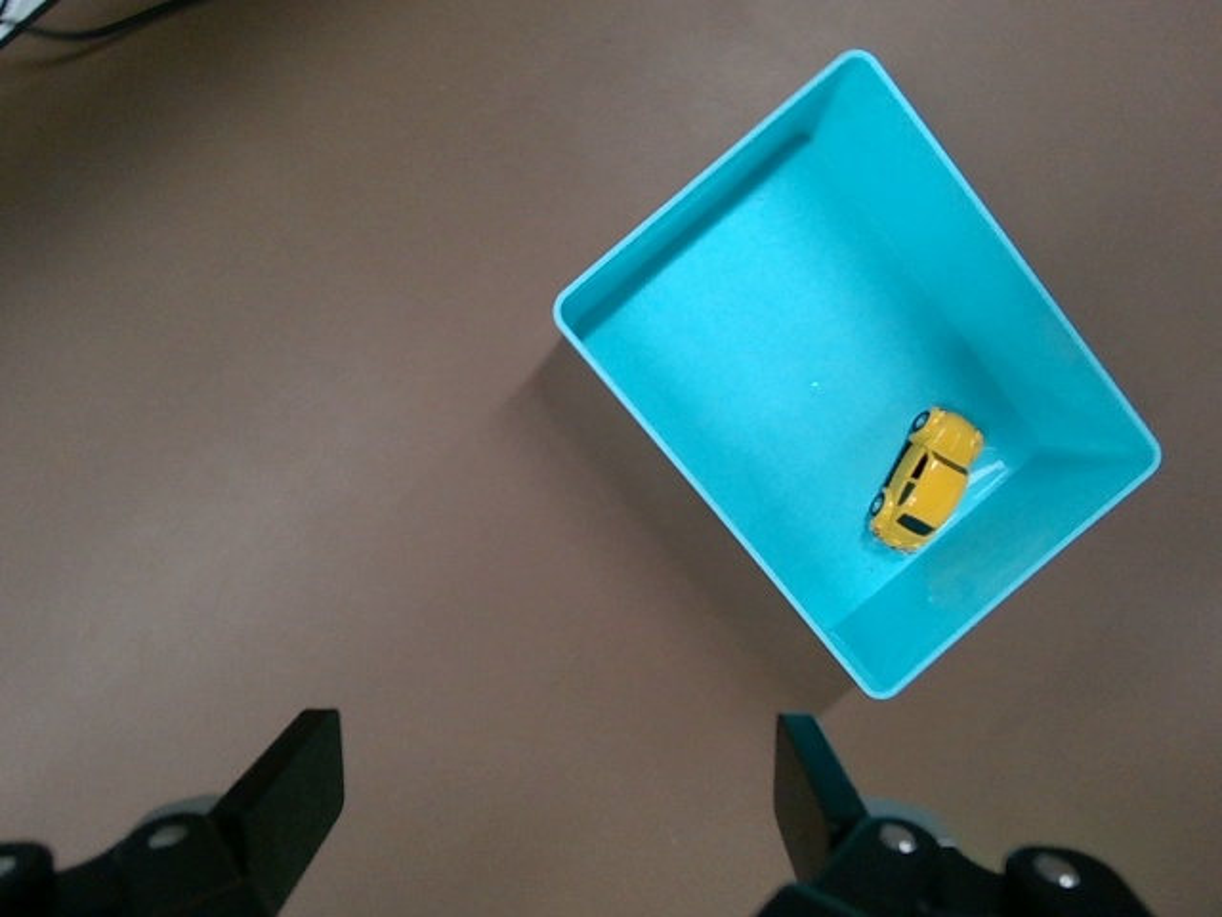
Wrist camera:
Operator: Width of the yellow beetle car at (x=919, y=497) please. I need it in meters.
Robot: 0.049
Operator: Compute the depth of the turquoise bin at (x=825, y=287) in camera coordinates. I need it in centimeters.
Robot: 53.3
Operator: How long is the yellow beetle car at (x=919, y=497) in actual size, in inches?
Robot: 4.1
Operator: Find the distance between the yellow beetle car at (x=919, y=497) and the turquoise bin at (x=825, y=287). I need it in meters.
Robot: 0.163
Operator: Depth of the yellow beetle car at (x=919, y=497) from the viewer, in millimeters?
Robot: 514
